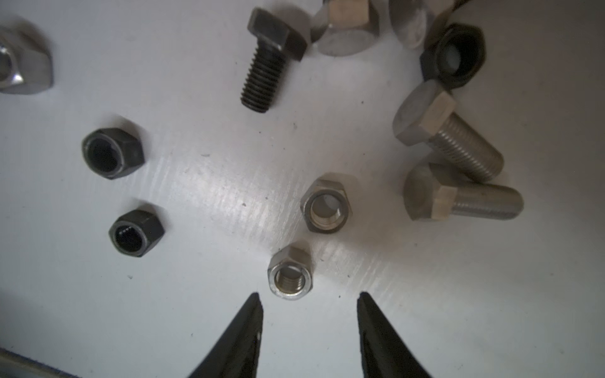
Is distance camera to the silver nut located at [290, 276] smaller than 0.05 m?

no

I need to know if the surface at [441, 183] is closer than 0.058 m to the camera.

no

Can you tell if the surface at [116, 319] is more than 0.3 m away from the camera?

no

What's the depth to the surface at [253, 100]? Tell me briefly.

Around 0.092 m.

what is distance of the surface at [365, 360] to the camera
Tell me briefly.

That's 0.086 m.

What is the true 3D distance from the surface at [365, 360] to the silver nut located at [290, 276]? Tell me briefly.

The distance is about 0.052 m.

